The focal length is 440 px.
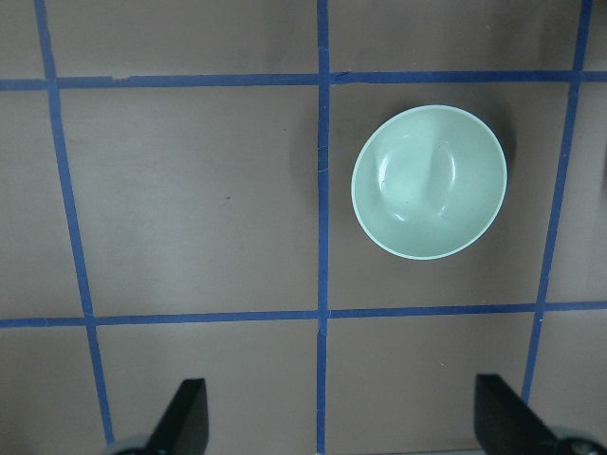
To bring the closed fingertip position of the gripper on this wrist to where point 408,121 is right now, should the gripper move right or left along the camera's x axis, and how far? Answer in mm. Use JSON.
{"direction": "right", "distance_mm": 80}

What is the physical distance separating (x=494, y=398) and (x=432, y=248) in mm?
287

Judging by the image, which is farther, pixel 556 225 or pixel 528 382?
pixel 528 382

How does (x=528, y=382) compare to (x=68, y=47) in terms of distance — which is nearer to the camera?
(x=68, y=47)

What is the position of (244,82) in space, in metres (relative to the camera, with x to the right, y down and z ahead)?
(-0.056, -0.132, 0.402)

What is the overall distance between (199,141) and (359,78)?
160 mm

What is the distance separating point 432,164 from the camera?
425 mm

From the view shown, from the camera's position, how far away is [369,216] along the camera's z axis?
0.41 metres

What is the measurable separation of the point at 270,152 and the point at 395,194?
5.05 inches

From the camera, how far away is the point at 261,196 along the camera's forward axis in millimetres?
434

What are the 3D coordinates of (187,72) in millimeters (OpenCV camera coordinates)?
(-106, -140, 397)

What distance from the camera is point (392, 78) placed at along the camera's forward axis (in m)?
0.41

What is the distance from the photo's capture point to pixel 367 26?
392 millimetres

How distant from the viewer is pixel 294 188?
433 mm

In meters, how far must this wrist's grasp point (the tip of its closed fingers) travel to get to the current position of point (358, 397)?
0.38

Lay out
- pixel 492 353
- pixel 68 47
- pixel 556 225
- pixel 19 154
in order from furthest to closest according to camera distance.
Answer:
pixel 492 353
pixel 556 225
pixel 19 154
pixel 68 47

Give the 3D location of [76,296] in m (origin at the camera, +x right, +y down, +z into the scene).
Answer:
(-0.238, 0.071, 0.458)

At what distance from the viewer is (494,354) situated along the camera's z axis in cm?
50.0

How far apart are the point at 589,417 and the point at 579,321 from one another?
0.14 m

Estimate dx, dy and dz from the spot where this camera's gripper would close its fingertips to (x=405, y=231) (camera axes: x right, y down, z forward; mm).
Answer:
(84, -54, 265)

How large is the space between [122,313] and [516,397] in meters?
0.43

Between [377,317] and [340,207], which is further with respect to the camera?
[377,317]

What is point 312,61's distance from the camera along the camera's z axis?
0.40 meters

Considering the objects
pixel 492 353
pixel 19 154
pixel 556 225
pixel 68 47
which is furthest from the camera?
pixel 492 353

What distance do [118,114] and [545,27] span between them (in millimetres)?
398

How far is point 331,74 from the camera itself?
0.40m

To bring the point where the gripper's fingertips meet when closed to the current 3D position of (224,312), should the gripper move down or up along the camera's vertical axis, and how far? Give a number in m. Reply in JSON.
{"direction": "down", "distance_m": 0.033}
